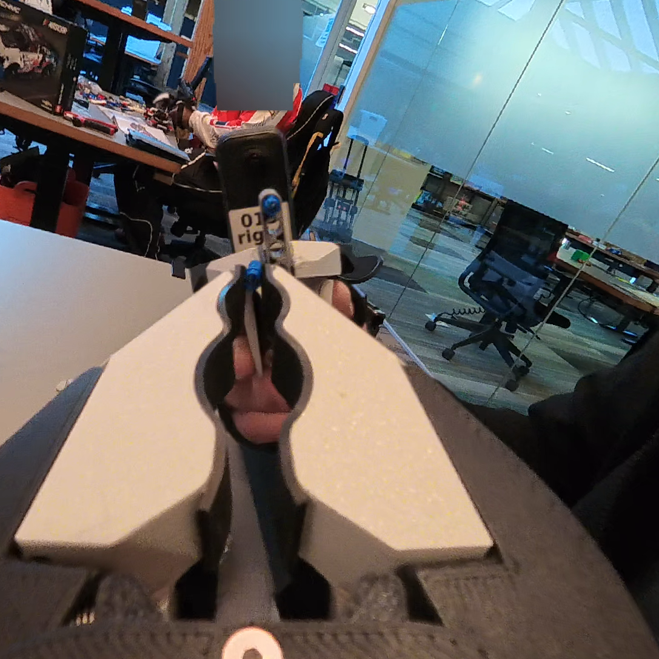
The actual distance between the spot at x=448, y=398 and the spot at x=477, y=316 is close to 3.73m.
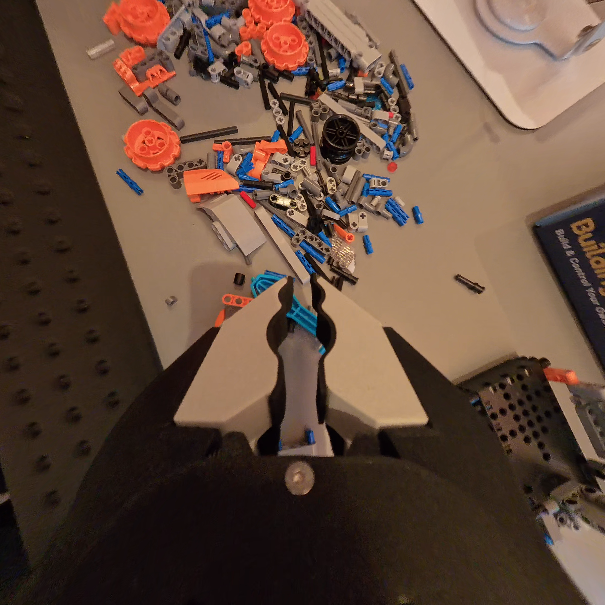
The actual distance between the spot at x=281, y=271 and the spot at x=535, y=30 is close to 0.35m.
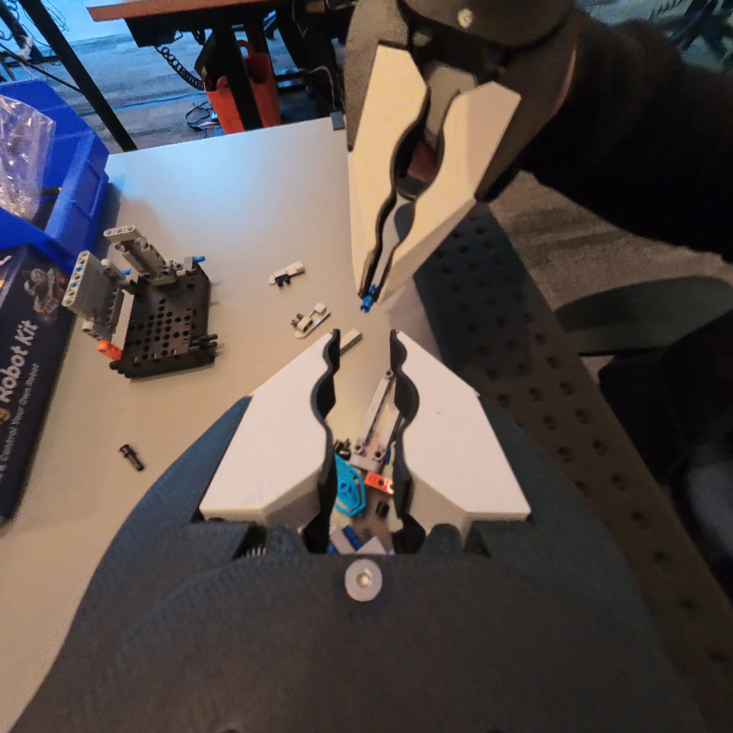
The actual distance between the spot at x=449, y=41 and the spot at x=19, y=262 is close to 0.36m.
